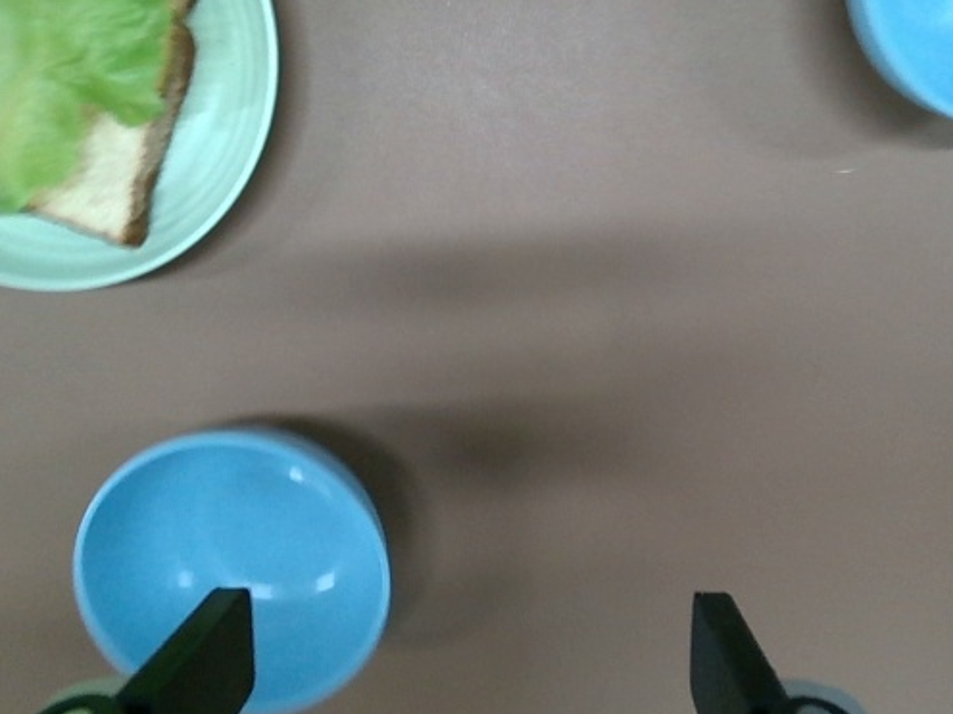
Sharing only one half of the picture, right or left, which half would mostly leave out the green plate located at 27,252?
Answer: right
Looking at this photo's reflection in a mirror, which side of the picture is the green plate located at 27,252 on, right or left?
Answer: right
